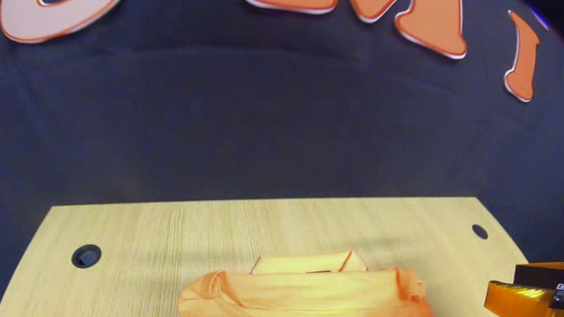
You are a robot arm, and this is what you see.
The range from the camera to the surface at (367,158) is 0.488 m.
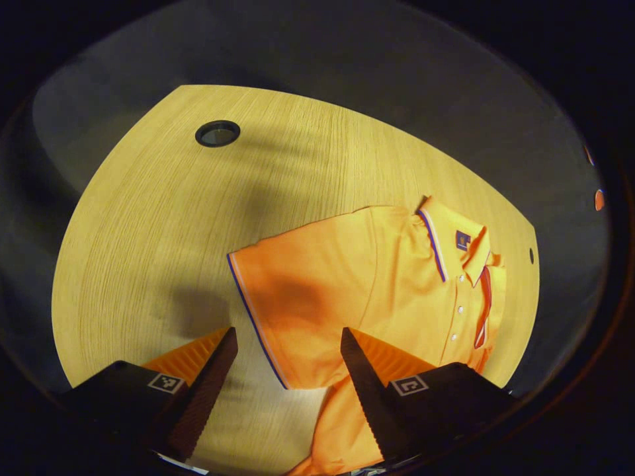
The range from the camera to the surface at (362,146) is 0.285 m.
